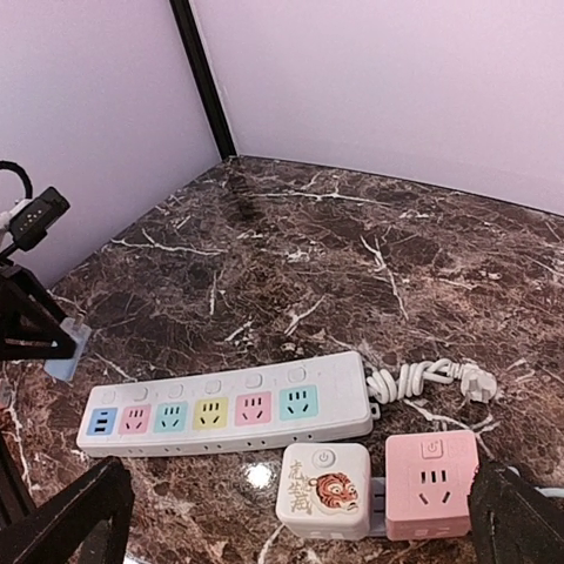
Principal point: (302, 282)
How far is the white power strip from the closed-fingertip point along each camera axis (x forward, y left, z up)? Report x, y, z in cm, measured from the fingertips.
(25.4, 2.5, -5.7)
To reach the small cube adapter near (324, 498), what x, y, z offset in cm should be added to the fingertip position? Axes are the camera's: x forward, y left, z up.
(12.8, -1.4, -7.9)
